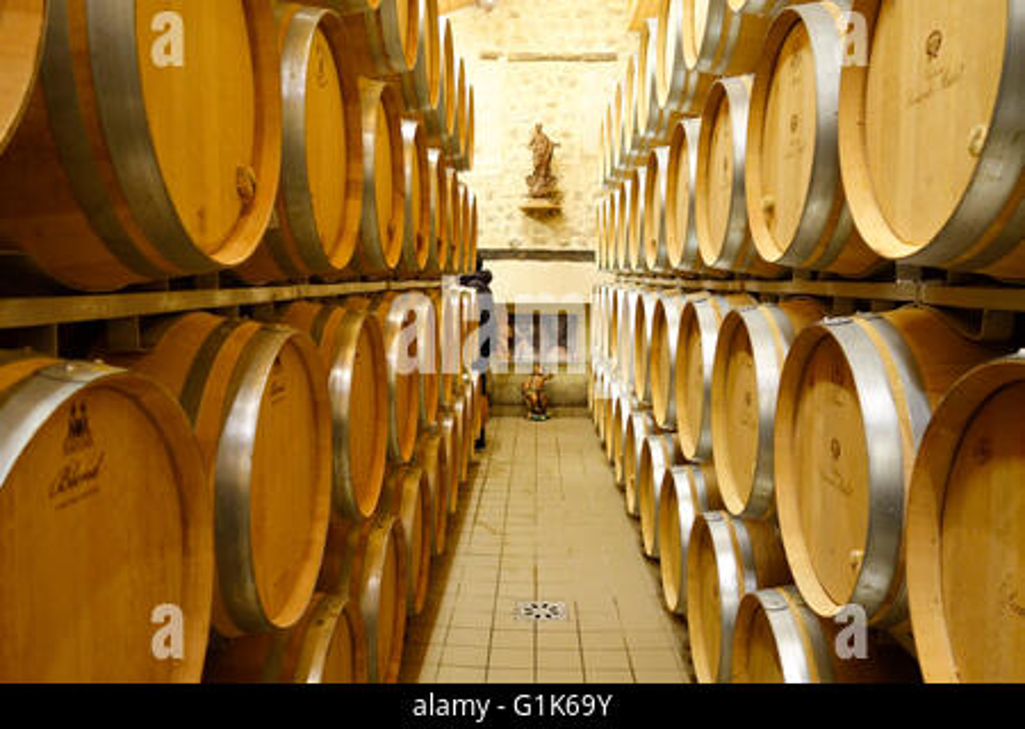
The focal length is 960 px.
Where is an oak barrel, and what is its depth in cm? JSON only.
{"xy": [253, 456], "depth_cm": 195.7}
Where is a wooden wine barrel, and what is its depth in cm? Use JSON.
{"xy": [859, 449], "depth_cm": 199.5}
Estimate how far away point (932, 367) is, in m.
1.886
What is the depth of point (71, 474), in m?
1.542
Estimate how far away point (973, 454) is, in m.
1.699
